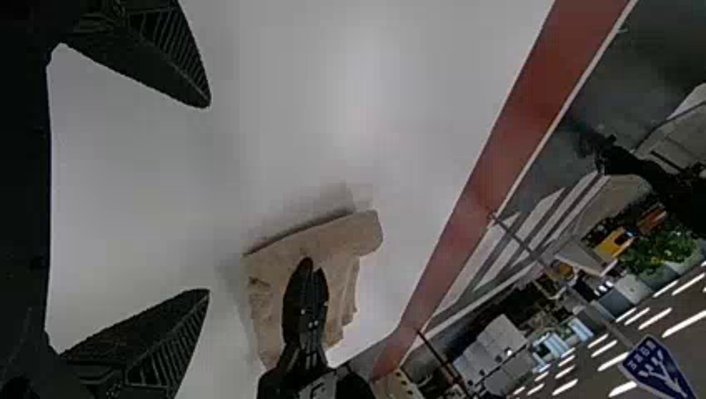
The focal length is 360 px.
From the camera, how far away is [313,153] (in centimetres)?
38.5

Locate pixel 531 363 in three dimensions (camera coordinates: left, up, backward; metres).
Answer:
(-4.491, -4.161, -8.985)

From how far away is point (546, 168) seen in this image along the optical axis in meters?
3.646

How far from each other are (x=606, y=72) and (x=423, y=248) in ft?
9.826

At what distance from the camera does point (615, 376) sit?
6975 millimetres

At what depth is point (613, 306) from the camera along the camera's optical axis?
32.641ft

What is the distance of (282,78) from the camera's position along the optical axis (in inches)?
11.82

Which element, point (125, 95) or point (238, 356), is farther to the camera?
point (238, 356)

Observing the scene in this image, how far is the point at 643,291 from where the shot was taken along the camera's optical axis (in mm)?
9640

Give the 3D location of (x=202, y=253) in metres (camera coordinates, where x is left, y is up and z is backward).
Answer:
(0.164, -0.061, -0.391)

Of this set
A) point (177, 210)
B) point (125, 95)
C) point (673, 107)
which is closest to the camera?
point (125, 95)

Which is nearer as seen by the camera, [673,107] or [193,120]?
[193,120]

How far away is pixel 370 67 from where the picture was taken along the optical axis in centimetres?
34.2

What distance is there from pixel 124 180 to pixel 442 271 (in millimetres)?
4098

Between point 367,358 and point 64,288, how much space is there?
5108 mm

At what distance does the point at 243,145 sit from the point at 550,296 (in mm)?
9185

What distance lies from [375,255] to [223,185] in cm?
36.0

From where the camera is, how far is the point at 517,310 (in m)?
8.518

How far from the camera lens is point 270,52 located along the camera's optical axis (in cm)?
27.8

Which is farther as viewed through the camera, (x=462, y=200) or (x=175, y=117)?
(x=462, y=200)

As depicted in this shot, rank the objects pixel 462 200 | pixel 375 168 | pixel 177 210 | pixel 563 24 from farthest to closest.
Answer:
1. pixel 462 200
2. pixel 563 24
3. pixel 375 168
4. pixel 177 210

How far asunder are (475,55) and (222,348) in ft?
1.794

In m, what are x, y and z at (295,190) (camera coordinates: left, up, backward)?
(0.065, 0.009, -0.407)
